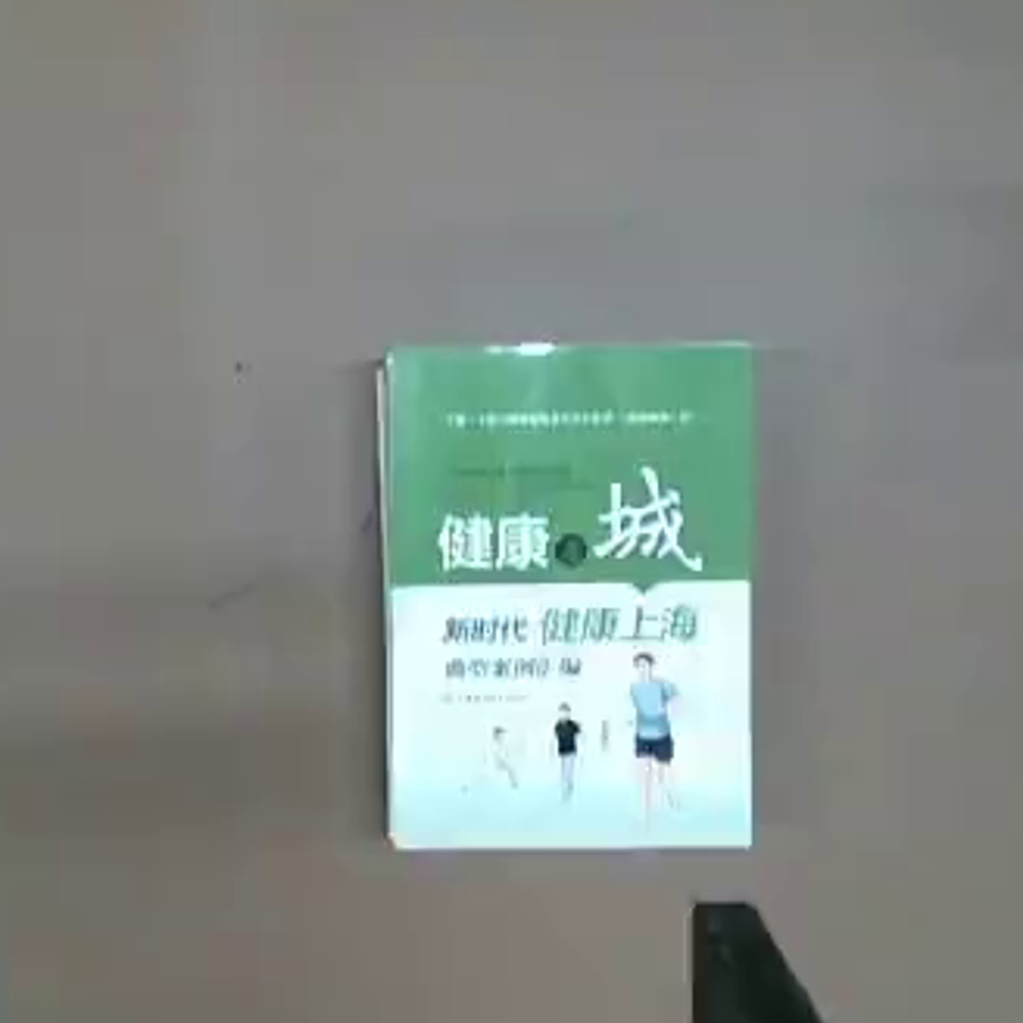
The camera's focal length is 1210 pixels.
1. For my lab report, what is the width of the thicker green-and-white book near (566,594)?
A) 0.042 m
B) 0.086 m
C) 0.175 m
C
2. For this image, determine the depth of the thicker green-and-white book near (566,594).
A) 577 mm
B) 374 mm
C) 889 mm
A
